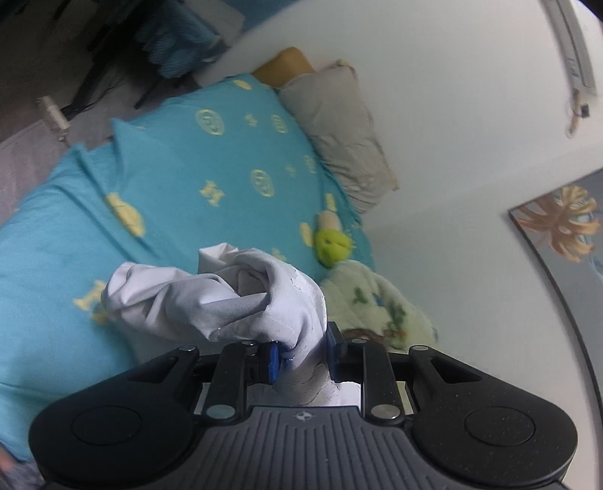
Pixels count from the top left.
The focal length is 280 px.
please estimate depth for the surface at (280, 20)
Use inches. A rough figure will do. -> 36 in
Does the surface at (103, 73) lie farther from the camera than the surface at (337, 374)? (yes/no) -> yes
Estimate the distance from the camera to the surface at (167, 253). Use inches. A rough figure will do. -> 14 in
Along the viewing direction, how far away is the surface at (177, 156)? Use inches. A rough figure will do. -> 17 in
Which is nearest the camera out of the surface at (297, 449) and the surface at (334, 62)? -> the surface at (297, 449)
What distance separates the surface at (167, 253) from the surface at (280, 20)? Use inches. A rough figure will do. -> 47 in
